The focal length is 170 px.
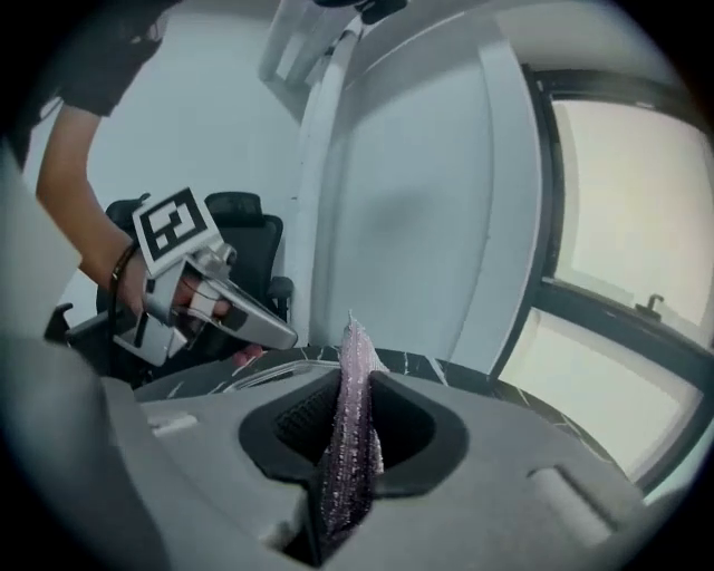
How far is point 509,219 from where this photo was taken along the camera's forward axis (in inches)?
9.64

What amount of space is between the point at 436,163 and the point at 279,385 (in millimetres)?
544

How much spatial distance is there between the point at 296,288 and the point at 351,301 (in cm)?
24.3

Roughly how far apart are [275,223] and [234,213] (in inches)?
8.55

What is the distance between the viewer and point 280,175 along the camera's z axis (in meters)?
0.848

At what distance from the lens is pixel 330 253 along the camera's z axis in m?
0.865

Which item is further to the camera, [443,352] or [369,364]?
[443,352]

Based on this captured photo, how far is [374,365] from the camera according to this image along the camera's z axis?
10.9 centimetres

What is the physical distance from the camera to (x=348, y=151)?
2.309ft

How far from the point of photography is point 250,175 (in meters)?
0.753

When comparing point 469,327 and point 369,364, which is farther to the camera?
point 469,327

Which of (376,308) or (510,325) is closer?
(510,325)

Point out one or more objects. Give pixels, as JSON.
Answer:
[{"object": "purple mesh scrubbing cloth", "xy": [355, 425]}]

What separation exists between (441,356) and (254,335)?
0.430m

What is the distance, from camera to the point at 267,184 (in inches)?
32.38

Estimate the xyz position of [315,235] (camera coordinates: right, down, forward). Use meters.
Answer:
(-0.172, -0.192, 0.626)

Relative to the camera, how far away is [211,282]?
11.2 centimetres

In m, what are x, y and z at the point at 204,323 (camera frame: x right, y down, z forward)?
(-0.150, 0.038, 0.126)
